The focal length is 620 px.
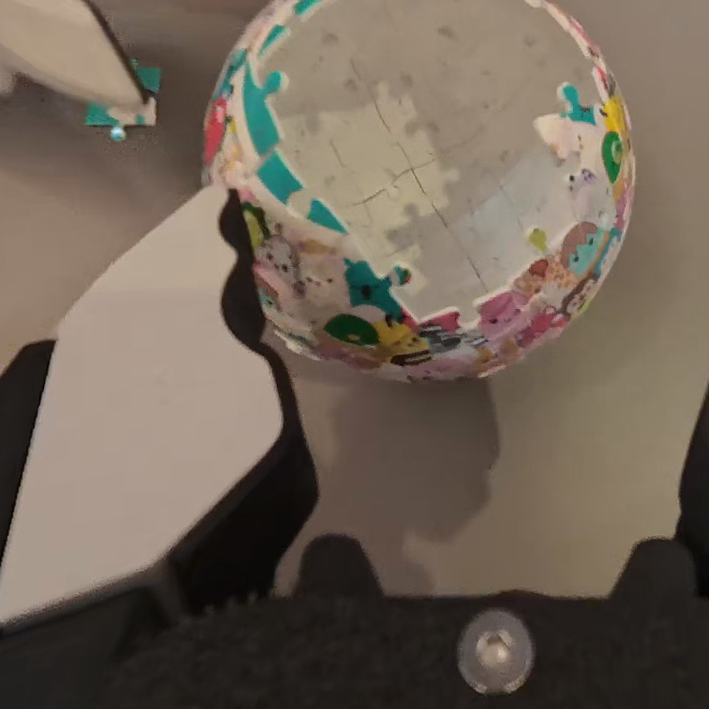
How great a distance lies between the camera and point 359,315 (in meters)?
0.151

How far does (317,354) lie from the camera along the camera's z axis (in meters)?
0.179

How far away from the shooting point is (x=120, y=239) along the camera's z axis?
278 millimetres

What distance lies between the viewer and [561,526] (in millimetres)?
237

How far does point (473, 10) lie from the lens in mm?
134

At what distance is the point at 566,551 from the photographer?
23.6cm

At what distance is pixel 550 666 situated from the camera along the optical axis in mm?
52
